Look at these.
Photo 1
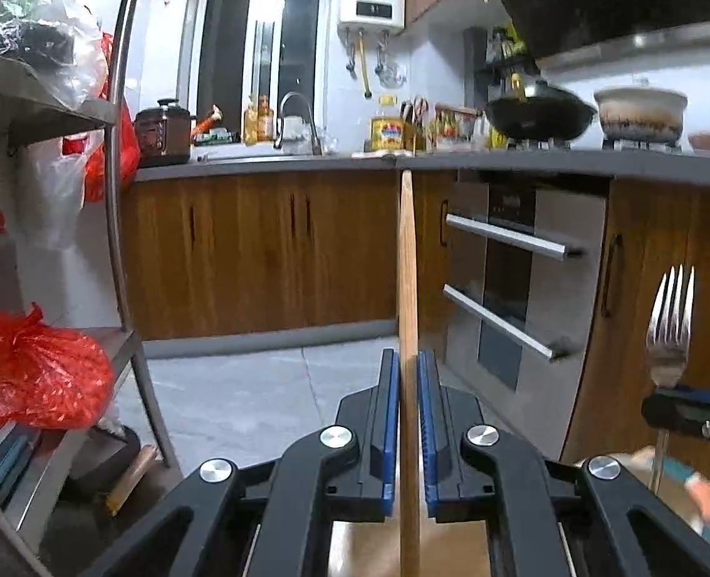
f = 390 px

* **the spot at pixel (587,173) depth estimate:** 0.55 m
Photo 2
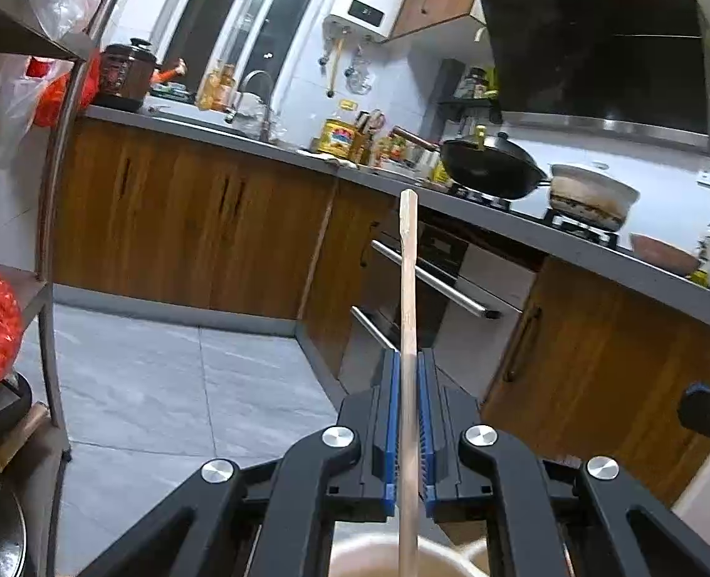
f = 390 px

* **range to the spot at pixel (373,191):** 1.24 m
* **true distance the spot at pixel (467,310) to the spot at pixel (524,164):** 0.53 m
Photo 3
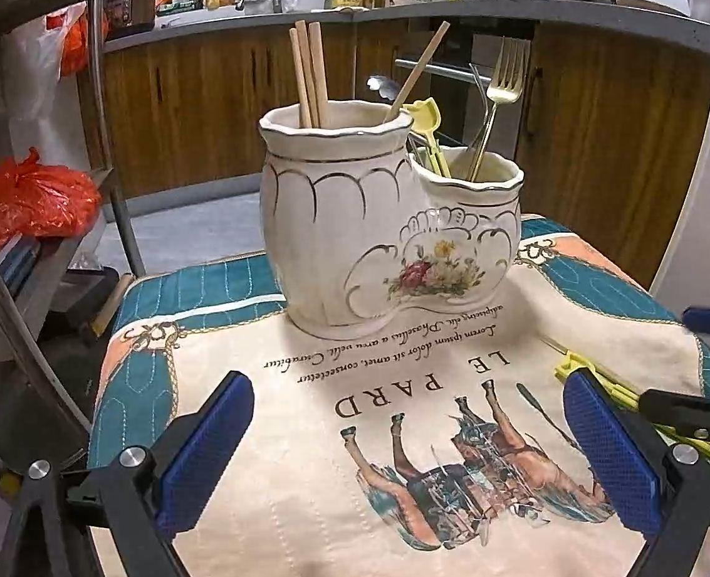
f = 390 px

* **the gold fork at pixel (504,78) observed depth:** 0.25 m
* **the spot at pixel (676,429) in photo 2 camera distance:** 0.36 m
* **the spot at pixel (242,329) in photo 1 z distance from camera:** 1.56 m
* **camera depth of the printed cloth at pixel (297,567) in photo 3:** 0.13 m
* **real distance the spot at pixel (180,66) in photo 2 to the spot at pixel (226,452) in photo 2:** 1.81 m
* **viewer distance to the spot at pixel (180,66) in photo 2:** 1.62 m
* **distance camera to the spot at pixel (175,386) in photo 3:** 0.21 m
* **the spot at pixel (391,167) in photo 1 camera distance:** 1.47 m
